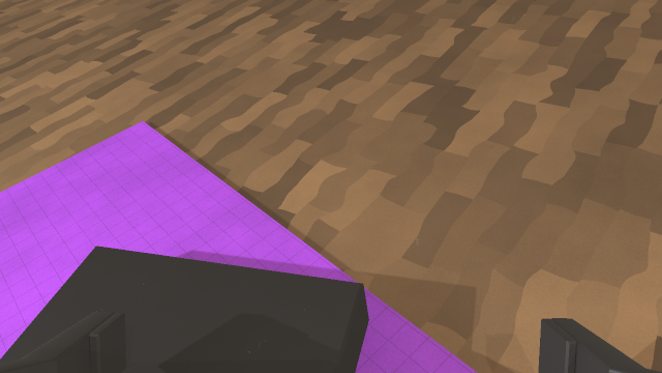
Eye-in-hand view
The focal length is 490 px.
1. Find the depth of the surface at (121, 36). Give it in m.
0.413 meters, roughly.
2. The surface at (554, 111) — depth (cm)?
Maybe 24.1 centimeters.
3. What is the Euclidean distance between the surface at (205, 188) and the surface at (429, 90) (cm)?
Straight line: 13.4 centimeters.
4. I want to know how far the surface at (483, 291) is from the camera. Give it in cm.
It's 16.7 centimeters away.
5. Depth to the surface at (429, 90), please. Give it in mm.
It's roughly 273 millimeters from the lens.
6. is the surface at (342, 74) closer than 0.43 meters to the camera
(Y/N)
Y
